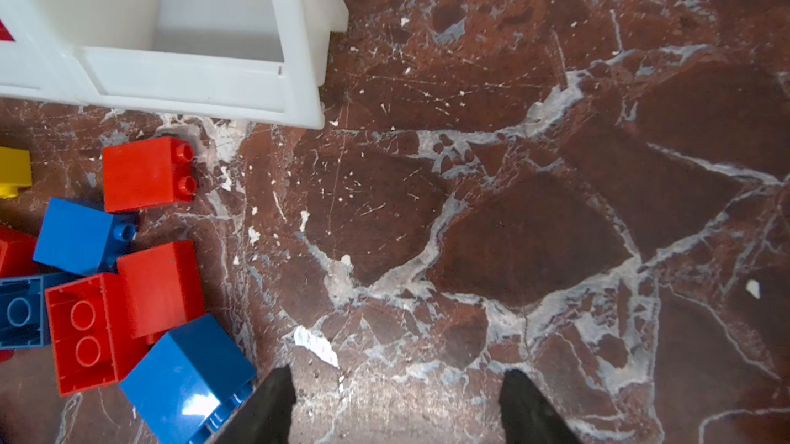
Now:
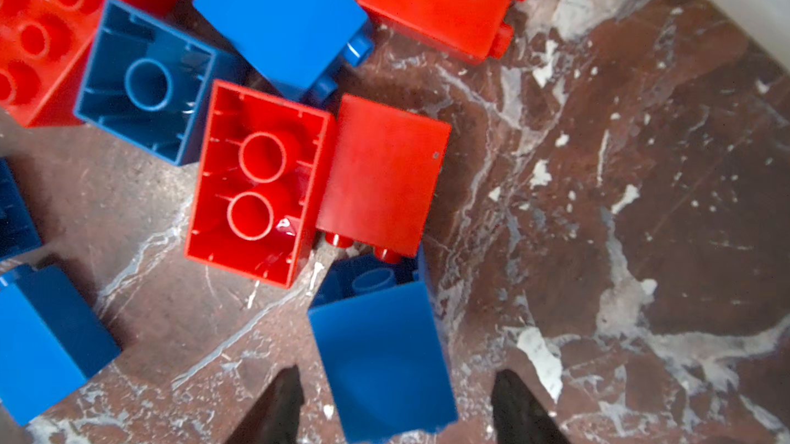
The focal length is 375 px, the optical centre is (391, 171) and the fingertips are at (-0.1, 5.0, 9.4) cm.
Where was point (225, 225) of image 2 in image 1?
[77, 364]
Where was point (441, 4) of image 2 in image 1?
[142, 189]
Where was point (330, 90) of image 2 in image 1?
[114, 260]
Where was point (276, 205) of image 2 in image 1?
[99, 337]
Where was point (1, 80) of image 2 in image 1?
out of view
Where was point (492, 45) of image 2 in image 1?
[174, 192]
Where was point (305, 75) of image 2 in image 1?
[94, 261]
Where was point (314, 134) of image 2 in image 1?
[100, 287]
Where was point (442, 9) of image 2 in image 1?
[143, 191]
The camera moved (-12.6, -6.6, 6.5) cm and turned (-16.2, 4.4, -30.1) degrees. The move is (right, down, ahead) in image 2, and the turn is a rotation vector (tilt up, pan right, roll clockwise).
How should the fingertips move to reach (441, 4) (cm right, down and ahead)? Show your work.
In image 1: (142, 189)
Lens distortion: small
With the camera's turn undone = (142, 189) rotated by (16.2, -4.4, 30.1) degrees = (135, -72)
Parallax in x = 135 − 441 = -306 px
Pixels from centre = 135 − 391 = -256 px
Depth = (focal length × move right − pixels from centre × move ahead) ÷ parallax = (375 × (-12.6) − (-256) × 6.5) ÷ (-306) = (-4725 − (-1664)) ÷ (-306) = -3061 ÷ (-306) = 10.0 cm
Right of the camera ≈ 1.3 cm
Down from the camera ≈ -4.2 cm
From the fingertips = (right, down, depth) − fingertips = (1.3, -4.2, 10.0) − (-0.1, 5.0, 9.4) = (1.4, -9.2, 0.6) cm
Is that point where the fingertips would close? no
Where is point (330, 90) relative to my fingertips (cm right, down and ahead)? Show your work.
In image 1: (114, 260)
Lens distortion: small
With the camera's turn undone = (114, 260) rotated by (16.2, -4.4, 30.1) degrees = (79, -13)
Parallax in x = 79 − 330 = -251 px
Pixels from centre = 79 − 391 = -312 px
Depth = (focal length × move right − pixels from centre × move ahead) ÷ parallax = (375 × (-12.6) − (-312) × 6.5) ÷ (-251) = (-4725 − (-2028)) ÷ (-251) = -2697 ÷ (-251) = 10.7 cm
Right of the camera ≈ -1.7 cm
Down from the camera ≈ -2.1 cm
From the fingertips = (right, down, depth) − fingertips = (-1.7, -2.1, 10.7) − (-0.1, 5.0, 9.4) = (-1.6, -7.1, 1.3) cm
Is that point where the fingertips would close? no
